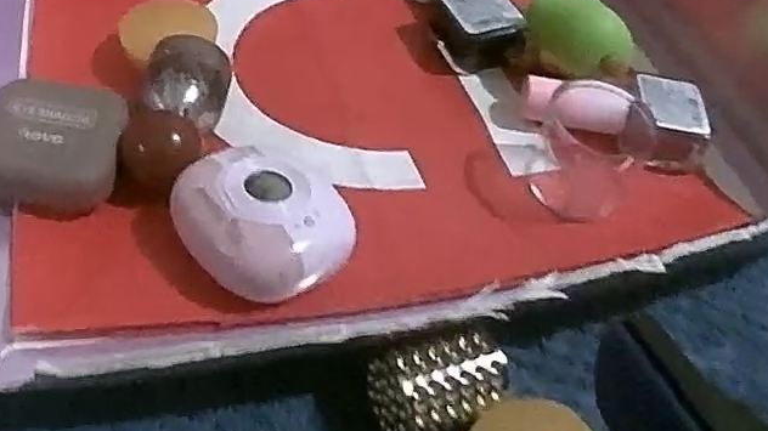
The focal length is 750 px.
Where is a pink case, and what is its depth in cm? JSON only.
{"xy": [265, 221], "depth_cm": 19.9}
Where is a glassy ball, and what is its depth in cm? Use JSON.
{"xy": [185, 83], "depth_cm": 24.8}
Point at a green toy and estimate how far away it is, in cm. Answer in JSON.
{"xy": [580, 32], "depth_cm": 27.2}
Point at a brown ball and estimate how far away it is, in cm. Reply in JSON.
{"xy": [163, 152], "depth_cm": 22.8}
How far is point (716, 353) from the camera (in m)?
0.203
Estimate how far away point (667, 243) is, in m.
0.237
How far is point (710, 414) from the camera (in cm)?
7.8
